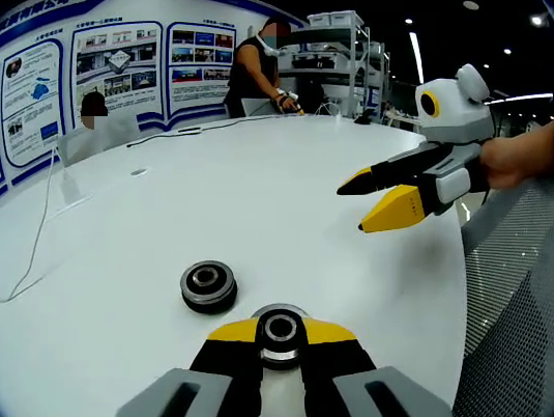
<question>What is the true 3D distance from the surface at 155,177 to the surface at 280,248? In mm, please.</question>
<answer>324 mm</answer>
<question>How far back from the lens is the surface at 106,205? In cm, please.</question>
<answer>29.5 cm</answer>
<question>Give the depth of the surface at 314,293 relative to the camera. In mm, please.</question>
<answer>165 mm</answer>
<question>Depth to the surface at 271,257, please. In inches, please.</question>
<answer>7.9 in</answer>
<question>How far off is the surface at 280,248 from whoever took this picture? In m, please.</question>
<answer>0.215 m</answer>
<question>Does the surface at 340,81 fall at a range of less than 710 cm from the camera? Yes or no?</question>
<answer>yes</answer>
